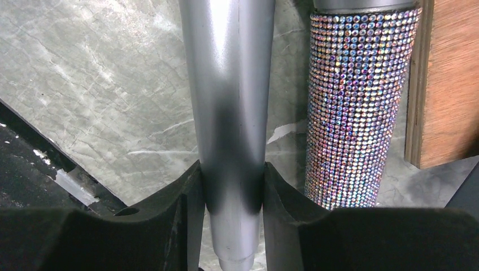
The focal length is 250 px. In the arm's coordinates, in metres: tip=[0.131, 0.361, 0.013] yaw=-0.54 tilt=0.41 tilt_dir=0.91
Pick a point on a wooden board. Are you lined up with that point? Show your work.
Wooden board: pixel (443, 108)
Going straight down, the gripper lands at: (234, 165)
Error right in the image ≈ 0.114 m
Error up in the image ≈ 0.037 m
Image right, in the arm's axes = (cos(yaw), sin(yaw)) = (cos(-0.54), sin(-0.54)) = (0.858, -0.514)
Image up, in the arm's axes = (-sin(yaw), cos(yaw)) = (0.514, 0.858)
Move = error right × image right + error up × image up = 0.114 × (0.858, -0.514) + 0.037 × (0.514, 0.858) = (0.117, -0.027) m
Target = tip + move = (0.131, 0.361) + (0.117, -0.027) = (0.248, 0.334) m
Distance to move = √(0.117² + (-0.027)²) = 0.120 m
Lined up (within 0.02 m)? 0.120 ≥ 0.02, so no
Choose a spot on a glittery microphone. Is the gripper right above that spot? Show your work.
Glittery microphone: pixel (363, 30)
Going straight down, the gripper lands at: (234, 165)
Error right in the image ≈ 0.044 m
Error up in the image ≈ 0.078 m
Image right, in the arm's axes = (cos(yaw), sin(yaw)) = (cos(-0.54), sin(-0.54)) = (0.858, -0.514)
Image up, in the arm's axes = (-sin(yaw), cos(yaw)) = (0.514, 0.858)
Move = error right × image right + error up × image up = 0.044 × (0.858, -0.514) + 0.078 × (0.514, 0.858) = (0.078, 0.044) m
Target = tip + move = (0.131, 0.361) + (0.078, 0.044) = (0.209, 0.405) m
Distance to move = √(0.078² + 0.044²) = 0.090 m
Lined up (within 0.02 m)? 0.090 ≥ 0.02, so no
